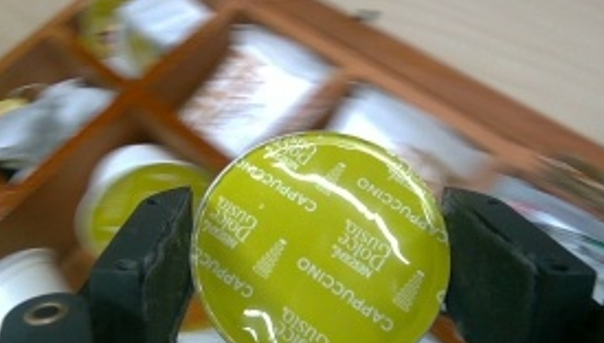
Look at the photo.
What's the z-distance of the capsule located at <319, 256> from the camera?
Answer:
8.3 cm
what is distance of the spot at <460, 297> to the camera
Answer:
8.7 cm
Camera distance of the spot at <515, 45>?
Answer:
24.8 cm
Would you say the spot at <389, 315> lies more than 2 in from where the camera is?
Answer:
yes
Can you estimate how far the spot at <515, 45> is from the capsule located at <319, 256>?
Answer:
21.0 cm
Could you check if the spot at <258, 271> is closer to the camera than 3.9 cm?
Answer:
no
